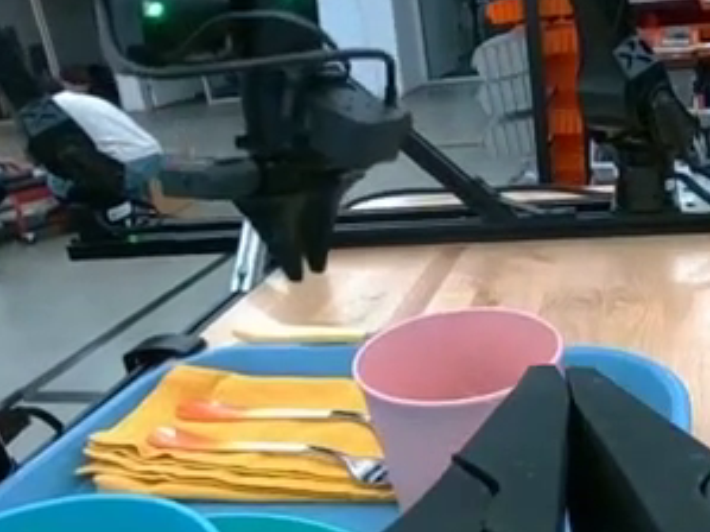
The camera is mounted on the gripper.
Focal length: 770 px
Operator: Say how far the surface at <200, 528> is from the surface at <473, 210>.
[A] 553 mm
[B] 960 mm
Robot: A
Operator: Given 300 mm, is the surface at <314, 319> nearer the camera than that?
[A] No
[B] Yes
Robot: A
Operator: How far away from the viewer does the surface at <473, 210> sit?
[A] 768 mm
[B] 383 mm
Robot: A
